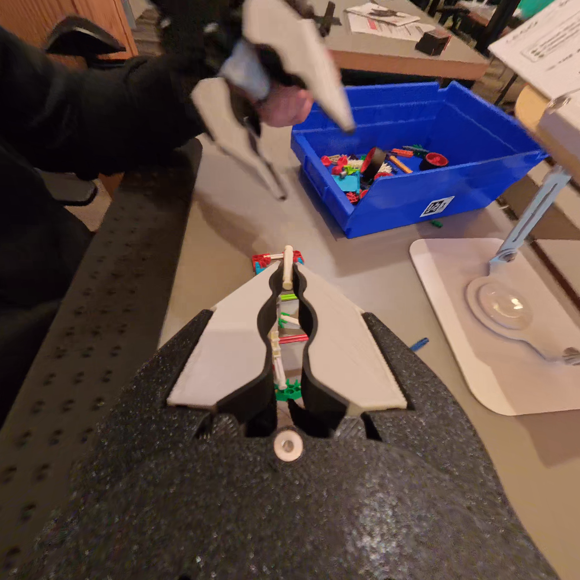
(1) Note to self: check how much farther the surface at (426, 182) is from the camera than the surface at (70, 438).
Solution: Roughly 96 mm.
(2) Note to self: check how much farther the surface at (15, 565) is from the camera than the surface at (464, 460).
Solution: Roughly 96 mm.
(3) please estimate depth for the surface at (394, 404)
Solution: I'd say 64 mm.
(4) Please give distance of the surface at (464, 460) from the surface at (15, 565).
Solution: Just about 263 mm.
